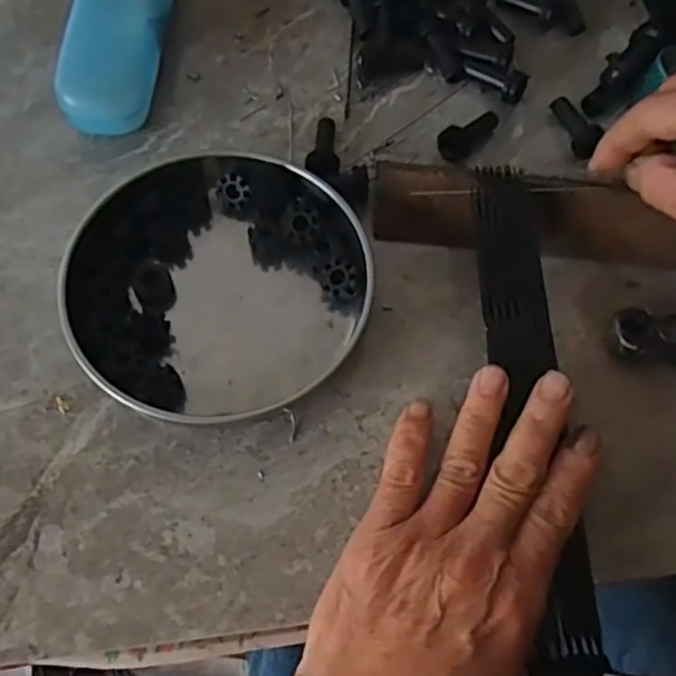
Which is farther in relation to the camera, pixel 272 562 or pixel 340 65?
pixel 340 65

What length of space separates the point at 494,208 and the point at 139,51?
210 millimetres

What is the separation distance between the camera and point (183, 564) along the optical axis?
0.929 ft

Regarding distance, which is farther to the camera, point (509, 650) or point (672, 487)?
point (672, 487)

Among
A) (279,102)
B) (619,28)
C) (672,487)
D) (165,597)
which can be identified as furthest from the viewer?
(619,28)

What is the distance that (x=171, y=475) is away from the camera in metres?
0.298

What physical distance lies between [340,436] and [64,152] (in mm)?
221

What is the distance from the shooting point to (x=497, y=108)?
0.395 meters

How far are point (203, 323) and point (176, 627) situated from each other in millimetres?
138

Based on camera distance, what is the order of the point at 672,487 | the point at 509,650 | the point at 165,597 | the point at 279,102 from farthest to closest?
the point at 279,102
the point at 672,487
the point at 165,597
the point at 509,650

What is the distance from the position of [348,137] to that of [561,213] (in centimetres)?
12.5

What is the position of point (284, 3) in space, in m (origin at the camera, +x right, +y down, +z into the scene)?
(-0.034, -0.212, 0.428)

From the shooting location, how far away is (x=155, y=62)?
1.236 feet

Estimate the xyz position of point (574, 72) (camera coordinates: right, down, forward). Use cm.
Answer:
(14.3, -16.1, 40.8)

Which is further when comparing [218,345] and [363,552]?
[218,345]

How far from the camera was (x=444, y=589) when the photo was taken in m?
0.251

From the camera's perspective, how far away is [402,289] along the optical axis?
344 mm

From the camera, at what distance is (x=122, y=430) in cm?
30.6

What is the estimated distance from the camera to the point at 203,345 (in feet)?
1.067

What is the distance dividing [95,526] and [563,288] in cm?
25.0

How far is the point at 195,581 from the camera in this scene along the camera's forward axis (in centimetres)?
28.1

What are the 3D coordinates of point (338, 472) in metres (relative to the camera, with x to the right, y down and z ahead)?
(0.000, 0.060, 0.302)

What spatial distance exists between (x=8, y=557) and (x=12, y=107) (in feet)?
0.818
